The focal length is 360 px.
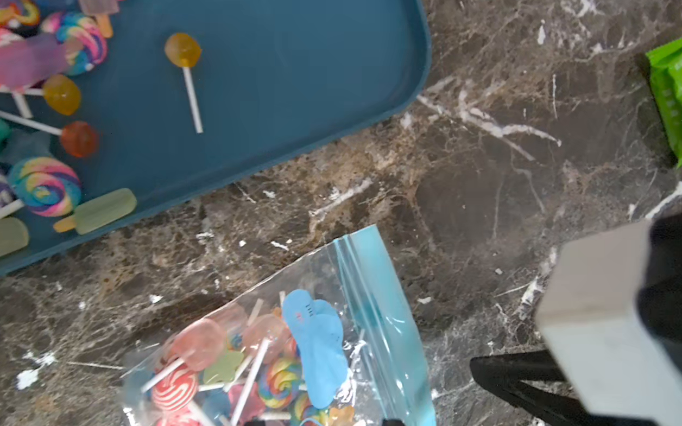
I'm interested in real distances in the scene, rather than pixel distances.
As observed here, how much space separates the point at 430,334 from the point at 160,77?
20.5cm

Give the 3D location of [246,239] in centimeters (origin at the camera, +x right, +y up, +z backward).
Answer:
(-5.2, -1.4, -19.6)

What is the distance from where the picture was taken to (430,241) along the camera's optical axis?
0.760ft

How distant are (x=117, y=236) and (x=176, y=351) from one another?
0.201 ft

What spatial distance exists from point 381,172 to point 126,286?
15.0 cm

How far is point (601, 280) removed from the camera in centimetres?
7.6

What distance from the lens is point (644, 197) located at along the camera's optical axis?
0.288m

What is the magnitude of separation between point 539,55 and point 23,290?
0.323 metres

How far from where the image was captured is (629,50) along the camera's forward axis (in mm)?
279

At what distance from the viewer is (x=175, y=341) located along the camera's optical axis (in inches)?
6.69

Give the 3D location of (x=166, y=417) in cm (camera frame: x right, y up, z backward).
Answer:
(-8.4, -9.2, -16.6)

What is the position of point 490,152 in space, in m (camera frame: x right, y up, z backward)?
(0.096, 0.036, -0.244)

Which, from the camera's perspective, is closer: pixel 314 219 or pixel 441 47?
pixel 314 219

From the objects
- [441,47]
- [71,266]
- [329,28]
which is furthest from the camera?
[441,47]

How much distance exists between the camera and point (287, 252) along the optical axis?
0.666 feet

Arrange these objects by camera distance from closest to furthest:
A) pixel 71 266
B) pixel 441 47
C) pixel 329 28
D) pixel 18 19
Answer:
pixel 18 19, pixel 71 266, pixel 329 28, pixel 441 47

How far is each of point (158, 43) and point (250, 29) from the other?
0.045 meters

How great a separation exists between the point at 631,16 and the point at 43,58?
1.186ft

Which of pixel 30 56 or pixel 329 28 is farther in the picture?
pixel 329 28

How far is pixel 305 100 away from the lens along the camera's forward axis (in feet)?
0.656

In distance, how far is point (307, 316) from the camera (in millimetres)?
179

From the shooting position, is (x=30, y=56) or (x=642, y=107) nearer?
(x=30, y=56)

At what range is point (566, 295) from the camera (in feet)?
0.259
